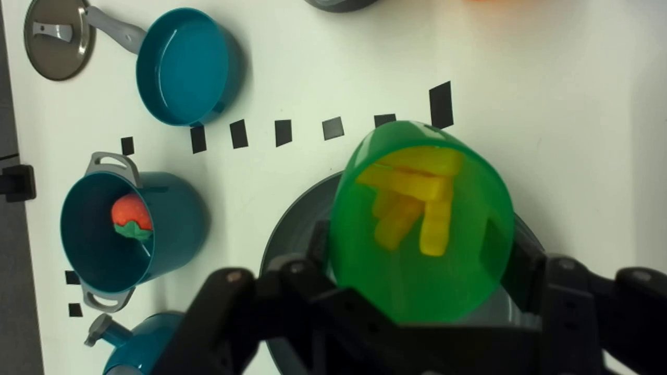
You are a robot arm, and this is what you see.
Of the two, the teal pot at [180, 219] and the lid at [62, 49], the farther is the lid.
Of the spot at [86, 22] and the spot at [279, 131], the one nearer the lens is the spot at [279, 131].
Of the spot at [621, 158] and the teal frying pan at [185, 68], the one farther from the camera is the teal frying pan at [185, 68].
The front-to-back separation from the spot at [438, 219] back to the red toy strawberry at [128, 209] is 8 in.
